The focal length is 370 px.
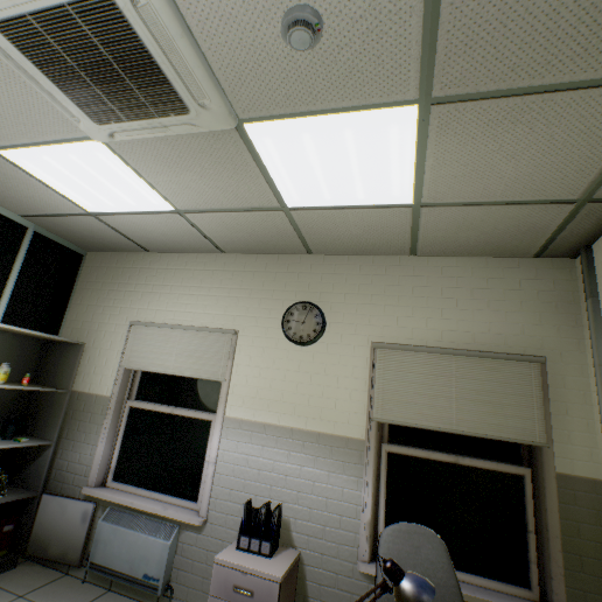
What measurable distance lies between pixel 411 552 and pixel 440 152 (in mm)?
2391

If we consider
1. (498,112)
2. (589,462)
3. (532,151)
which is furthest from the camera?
(589,462)

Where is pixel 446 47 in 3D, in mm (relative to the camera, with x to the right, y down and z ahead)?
(592, -1044, 1495)

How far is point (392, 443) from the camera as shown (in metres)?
3.43

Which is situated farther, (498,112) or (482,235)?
(482,235)

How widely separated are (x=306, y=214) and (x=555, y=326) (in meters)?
2.24

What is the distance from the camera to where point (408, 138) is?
2041 mm

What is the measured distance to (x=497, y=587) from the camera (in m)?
2.98

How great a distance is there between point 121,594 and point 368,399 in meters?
2.80

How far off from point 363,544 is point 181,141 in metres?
3.27

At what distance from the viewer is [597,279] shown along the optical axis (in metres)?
2.94

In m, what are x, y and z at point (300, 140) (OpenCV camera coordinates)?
(-0.01, -0.95, 2.14)

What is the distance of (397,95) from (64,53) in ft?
5.17

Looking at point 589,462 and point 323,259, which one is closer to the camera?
point 589,462

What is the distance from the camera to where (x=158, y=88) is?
1746 mm

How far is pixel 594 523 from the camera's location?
286cm

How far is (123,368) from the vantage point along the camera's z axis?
406 cm

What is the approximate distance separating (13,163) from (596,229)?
443 cm

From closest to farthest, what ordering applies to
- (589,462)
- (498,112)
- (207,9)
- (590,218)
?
(207,9) → (498,112) → (590,218) → (589,462)

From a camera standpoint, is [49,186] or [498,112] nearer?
[498,112]

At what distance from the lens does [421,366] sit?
131 inches

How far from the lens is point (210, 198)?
116 inches

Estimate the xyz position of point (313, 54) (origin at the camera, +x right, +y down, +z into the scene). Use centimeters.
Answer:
(5, -109, 157)
